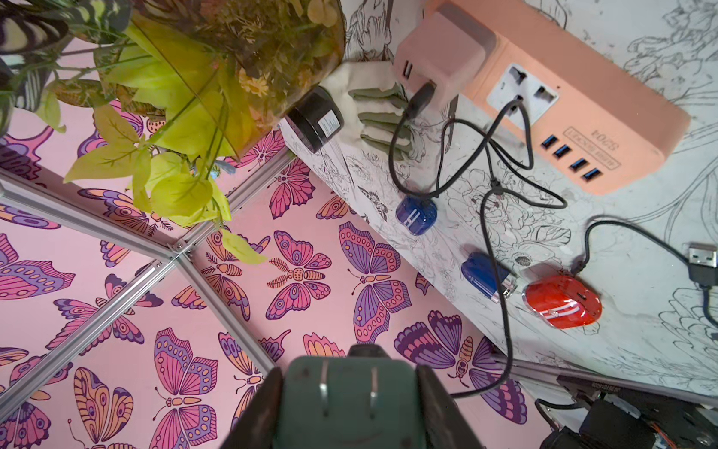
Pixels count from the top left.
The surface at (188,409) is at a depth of 26.1 inches.
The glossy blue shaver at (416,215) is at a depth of 16.4 inches.
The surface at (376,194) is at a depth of 21.6 inches.
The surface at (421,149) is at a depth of 13.8 inches.
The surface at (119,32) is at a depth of 7.3 inches.
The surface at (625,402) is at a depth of 15.3 inches.
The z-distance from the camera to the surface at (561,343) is 16.9 inches.
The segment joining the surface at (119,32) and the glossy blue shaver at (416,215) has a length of 13.8 inches.
